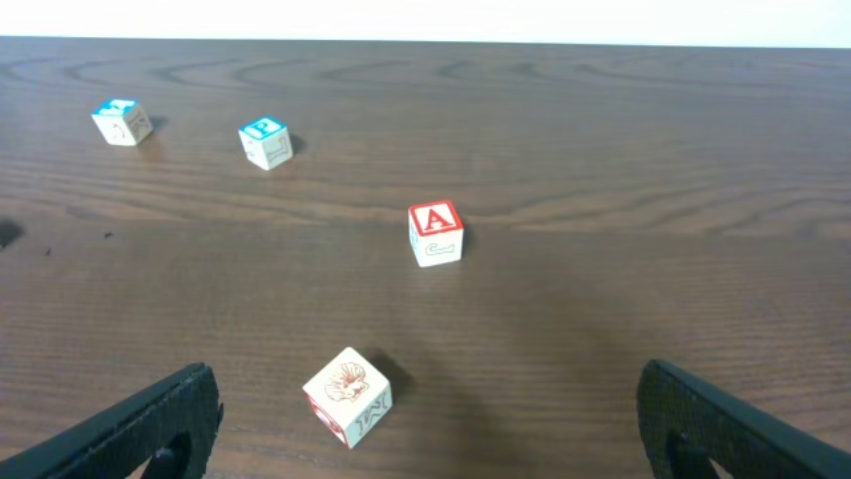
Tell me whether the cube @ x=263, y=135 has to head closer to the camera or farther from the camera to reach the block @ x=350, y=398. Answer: closer
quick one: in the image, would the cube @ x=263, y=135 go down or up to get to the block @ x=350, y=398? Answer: down
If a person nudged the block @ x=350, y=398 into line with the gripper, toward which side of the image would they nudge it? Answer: right
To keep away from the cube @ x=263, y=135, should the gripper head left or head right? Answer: right
